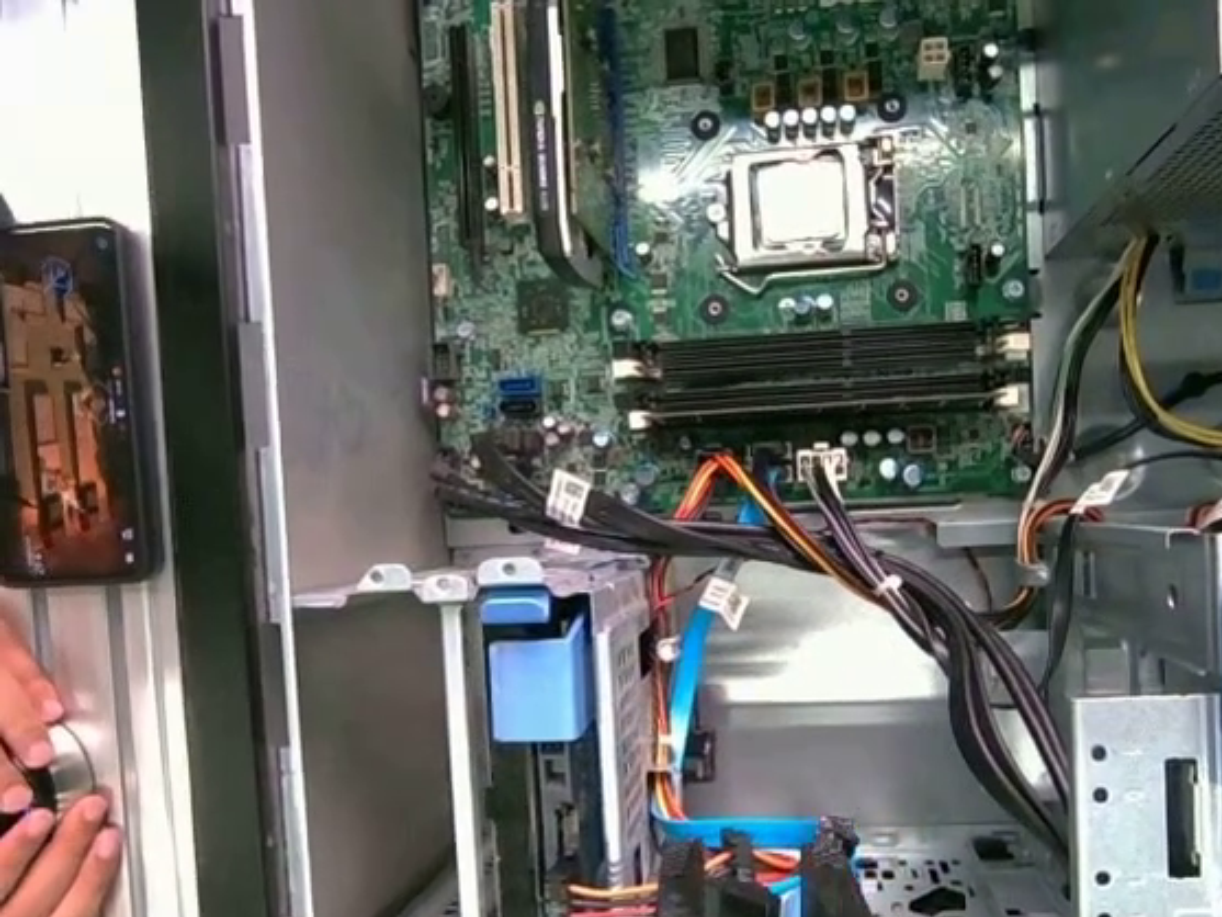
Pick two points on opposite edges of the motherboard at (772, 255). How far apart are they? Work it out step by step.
True size ~ 24.2 cm
Endpoints: (433, 255), (1025, 255)
Size in pixels = 1025 - 433 = 592 px
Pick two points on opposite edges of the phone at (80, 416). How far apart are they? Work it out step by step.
True size ~ 16.5 cm
Endpoints: (80, 220), (80, 582)
Size in pixels = 582 - 220 = 362 px
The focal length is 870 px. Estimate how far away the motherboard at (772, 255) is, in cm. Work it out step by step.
Distance from the camera = focal length * true size / size in pixels = 870 * 24.2 / 592 = 35.6 cm
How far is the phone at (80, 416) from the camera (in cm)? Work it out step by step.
Distance from the camera = focal length * true size / size in pixels = 870 * 16.5 / 362 = 39.7 cm
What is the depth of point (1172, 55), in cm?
22.2
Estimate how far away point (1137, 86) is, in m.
0.247
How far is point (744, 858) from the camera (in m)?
0.220
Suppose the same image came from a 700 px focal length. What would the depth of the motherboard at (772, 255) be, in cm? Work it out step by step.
Distance from the camera = focal length * true size / size in pixels = 700 * 24.2 / 592 = 28.6 cm
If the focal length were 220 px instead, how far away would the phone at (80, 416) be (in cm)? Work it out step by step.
Distance from the camera = focal length * true size / size in pixels = 220 * 16.5 / 362 = 10.0 cm
